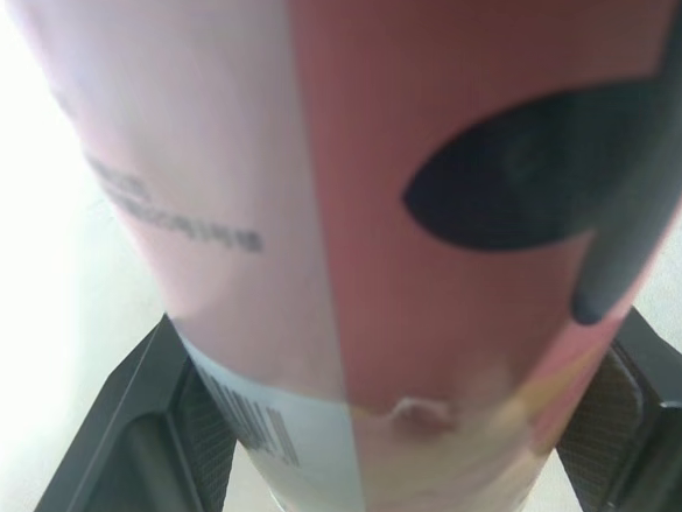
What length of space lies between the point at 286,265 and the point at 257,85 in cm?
1.8

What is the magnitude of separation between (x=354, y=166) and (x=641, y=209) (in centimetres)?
3.5

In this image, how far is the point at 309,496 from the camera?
0.065 metres

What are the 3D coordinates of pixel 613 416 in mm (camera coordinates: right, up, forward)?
(37, -22, 62)

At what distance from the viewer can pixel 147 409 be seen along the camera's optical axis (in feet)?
0.190

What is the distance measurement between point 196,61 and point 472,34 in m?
0.022

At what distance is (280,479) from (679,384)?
0.180 feet

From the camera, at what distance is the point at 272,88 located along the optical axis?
0.036 m

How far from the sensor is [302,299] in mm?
49

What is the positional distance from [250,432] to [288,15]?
0.168ft

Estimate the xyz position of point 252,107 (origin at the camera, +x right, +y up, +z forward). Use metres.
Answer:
(-0.007, 0.012, 0.037)

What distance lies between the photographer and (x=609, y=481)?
63 millimetres

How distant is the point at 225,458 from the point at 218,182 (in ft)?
0.154

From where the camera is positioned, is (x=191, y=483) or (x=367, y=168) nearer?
(x=367, y=168)

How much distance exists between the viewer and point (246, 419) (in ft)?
0.199

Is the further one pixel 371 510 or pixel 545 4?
pixel 371 510

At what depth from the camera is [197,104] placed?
0.039 meters

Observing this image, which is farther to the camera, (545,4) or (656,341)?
(656,341)

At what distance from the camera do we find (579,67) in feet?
0.122

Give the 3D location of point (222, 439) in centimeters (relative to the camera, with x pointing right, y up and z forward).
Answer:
(-1.8, -2.7, 6.9)

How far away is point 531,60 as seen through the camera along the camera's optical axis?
0.036 meters
